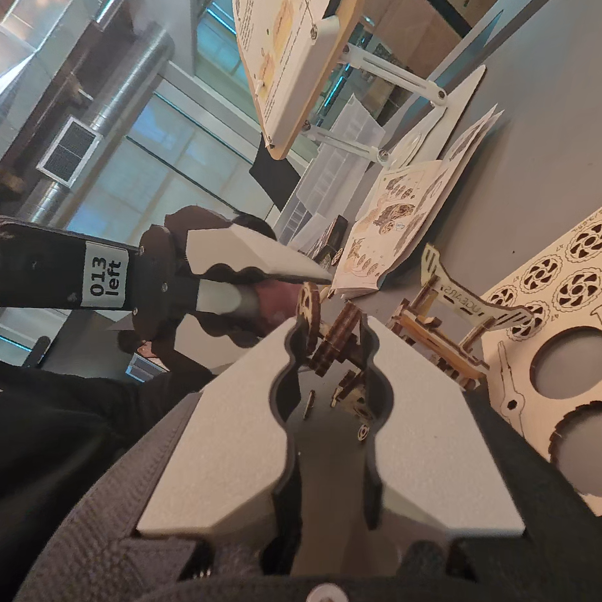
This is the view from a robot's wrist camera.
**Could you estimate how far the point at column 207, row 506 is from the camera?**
about 6.3 centimetres

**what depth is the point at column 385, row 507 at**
about 6.4 centimetres

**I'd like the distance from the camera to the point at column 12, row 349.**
about 467.4 centimetres

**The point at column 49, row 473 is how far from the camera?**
about 26.9 centimetres

